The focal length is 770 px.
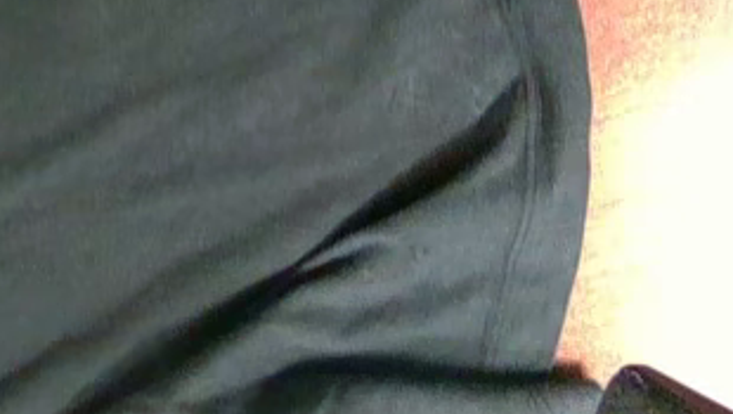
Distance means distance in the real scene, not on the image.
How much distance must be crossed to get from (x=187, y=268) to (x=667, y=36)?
19.6cm

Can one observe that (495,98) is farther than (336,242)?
No

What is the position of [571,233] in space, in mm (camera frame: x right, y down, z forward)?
(71, 8, 293)

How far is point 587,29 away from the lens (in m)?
0.269

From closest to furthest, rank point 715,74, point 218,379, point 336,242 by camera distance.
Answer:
point 715,74 < point 336,242 < point 218,379

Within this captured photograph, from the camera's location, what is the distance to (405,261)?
0.993 feet

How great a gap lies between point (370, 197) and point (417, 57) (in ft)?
0.182

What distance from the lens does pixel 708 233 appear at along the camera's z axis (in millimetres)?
289

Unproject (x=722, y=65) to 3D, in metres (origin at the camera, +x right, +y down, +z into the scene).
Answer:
(0.115, -0.048, 0.269)

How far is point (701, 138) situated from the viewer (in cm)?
27.8

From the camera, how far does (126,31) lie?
0.925 ft

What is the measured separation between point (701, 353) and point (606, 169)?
0.252 feet

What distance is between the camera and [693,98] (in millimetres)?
273

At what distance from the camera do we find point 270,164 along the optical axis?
29.5 cm

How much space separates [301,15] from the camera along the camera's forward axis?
27.5 centimetres

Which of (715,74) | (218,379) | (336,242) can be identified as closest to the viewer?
(715,74)

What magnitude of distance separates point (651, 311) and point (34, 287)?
0.809ft

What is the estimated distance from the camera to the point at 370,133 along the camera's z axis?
28.7 centimetres

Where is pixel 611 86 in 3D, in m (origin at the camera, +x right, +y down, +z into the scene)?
(0.082, -0.042, 0.274)

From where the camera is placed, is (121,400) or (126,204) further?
(121,400)

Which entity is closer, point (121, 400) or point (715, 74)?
point (715, 74)

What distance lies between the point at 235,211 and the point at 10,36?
116mm

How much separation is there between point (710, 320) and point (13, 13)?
0.285 metres
